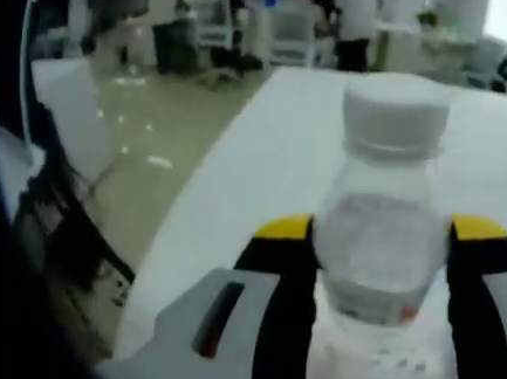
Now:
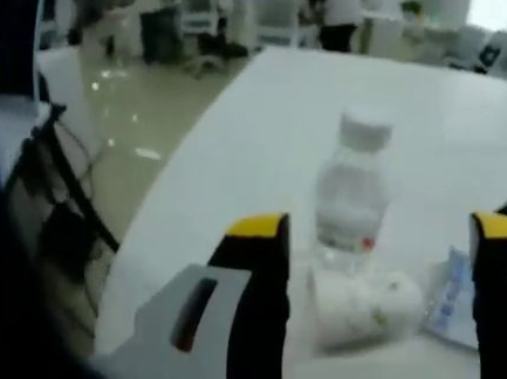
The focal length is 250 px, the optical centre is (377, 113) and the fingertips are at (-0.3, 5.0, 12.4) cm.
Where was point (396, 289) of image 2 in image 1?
[422, 370]
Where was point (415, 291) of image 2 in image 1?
[440, 370]
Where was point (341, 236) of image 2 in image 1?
[365, 308]
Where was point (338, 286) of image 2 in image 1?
[360, 371]
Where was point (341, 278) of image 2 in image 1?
[363, 361]
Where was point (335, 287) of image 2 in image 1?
[356, 372]
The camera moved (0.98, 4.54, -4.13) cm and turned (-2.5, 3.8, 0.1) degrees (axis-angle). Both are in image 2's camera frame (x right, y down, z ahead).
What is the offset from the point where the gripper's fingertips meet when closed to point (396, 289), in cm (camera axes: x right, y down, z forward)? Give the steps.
In image 1: (422, 370)
Lens distortion: too large to triangulate
Depth by eye ≈ 15.7 cm
Right of the camera ≈ 1.4 cm
Down from the camera ≈ 13.6 cm
Offset = (right, down, depth) − fingertips = (1.4, 13.6, 15.7) − (-0.3, 5.0, 12.4) = (1.7, 8.6, 3.3) cm
Between the fingers? no
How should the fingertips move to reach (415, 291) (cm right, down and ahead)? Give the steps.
In image 1: (440, 370)
Lens distortion: too large to triangulate
Depth by eye ≈ 16.1 cm
Right of the camera ≈ 3.0 cm
Down from the camera ≈ 14.3 cm
Offset = (right, down, depth) − fingertips = (3.0, 14.3, 16.1) − (-0.3, 5.0, 12.4) = (3.3, 9.3, 3.7) cm
Between the fingers? no
